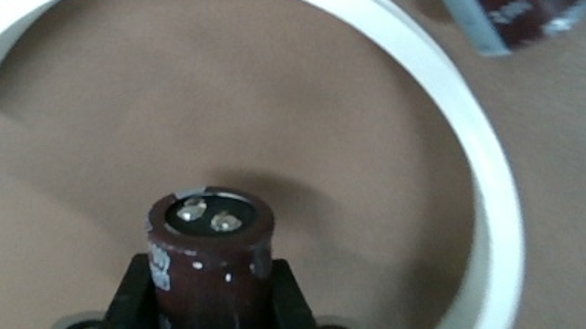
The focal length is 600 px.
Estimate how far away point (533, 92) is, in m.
0.149
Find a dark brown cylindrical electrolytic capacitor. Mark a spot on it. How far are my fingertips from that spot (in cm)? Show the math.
Where the fingertips would meet: at (212, 310), depth ≈ 16.4 cm
Dark brown cylindrical electrolytic capacitor: at (208, 233), depth ≈ 12.9 cm
Forward = object depth − fingertip depth = 12.9 − 16.4 = -3.5 cm
Right of the fingertips ≈ 0.1 cm
Down from the fingertips ≈ -3.0 cm
Total distance = √(forward² + right² + down²) = √((-3.5)² + 0.1² + (-3.0)²) = 4.6 cm
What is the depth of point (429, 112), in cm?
15.5
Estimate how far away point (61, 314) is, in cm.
20.0
